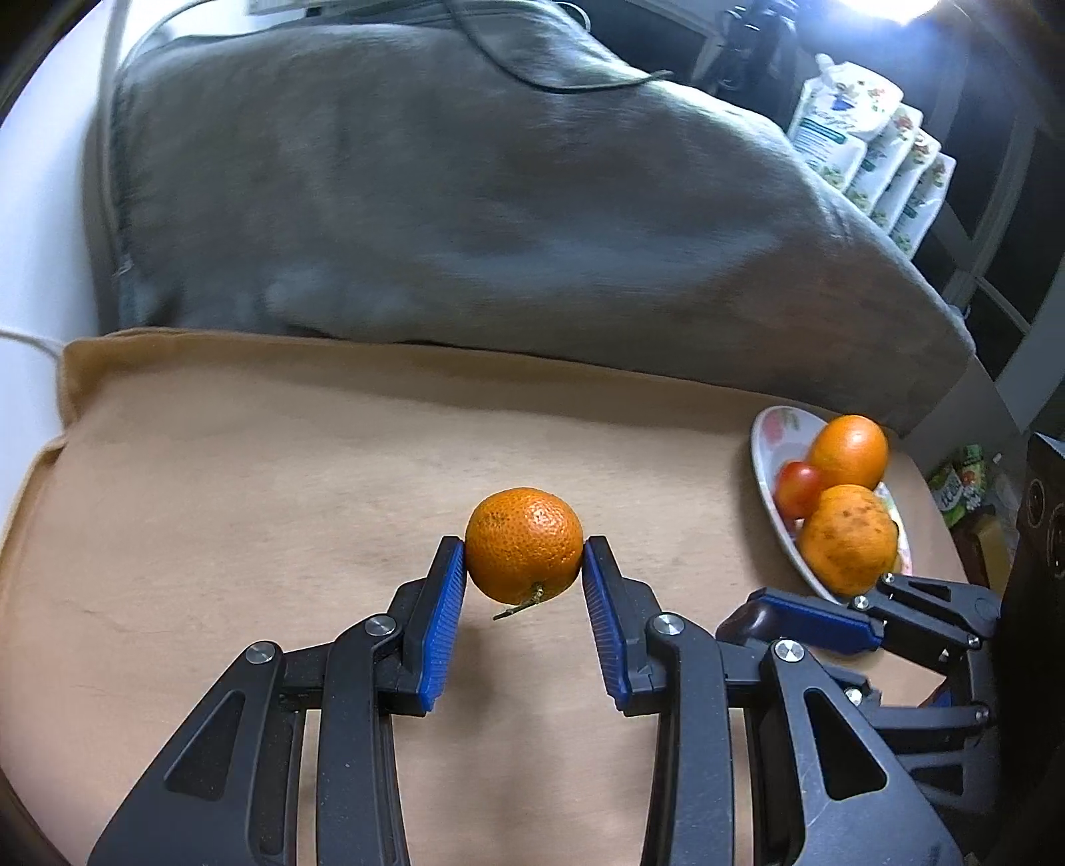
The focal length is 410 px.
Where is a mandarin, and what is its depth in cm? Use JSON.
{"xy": [523, 543], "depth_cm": 10.8}
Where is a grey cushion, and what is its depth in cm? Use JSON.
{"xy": [500, 214], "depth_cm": 16.5}
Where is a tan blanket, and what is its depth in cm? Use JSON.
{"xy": [267, 480], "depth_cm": 16.0}
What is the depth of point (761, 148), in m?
0.152
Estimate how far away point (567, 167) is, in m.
0.154
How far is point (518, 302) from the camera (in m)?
0.190
